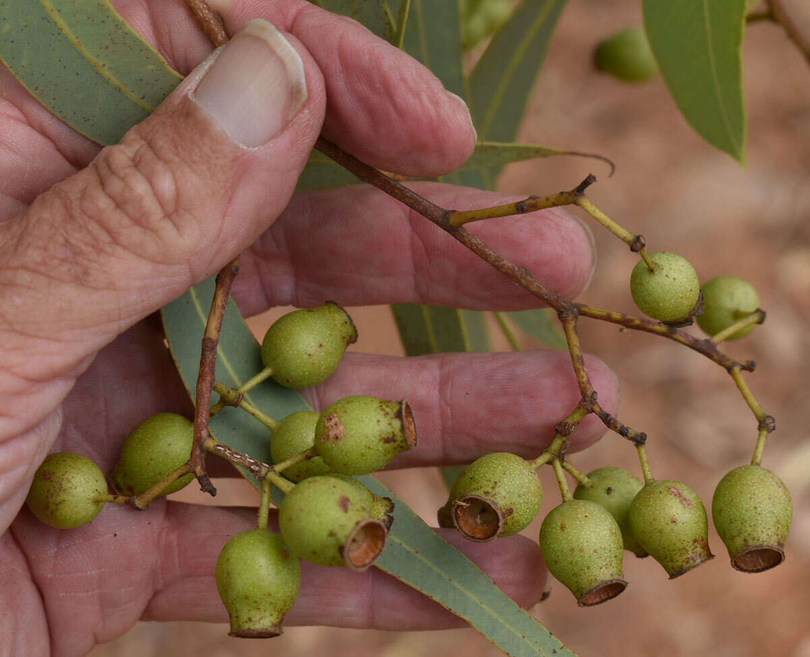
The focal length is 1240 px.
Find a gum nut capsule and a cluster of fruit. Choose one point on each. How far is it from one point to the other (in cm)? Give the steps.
Gum nut capsule: pixel (256, 583), depth ≈ 17.4 cm
Cluster of fruit: pixel (474, 495), depth ≈ 18.6 cm
Offset in the image plane ≈ 3.3 cm
Depth offset = 18.6 − 17.4 = 1.2 cm
Total distance = √(offset in the image plane² + depth offset²) = √(3.3² + 1.2²) = 3.5 cm
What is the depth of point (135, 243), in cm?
18.6
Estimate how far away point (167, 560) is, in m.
0.232
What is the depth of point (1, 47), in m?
0.193
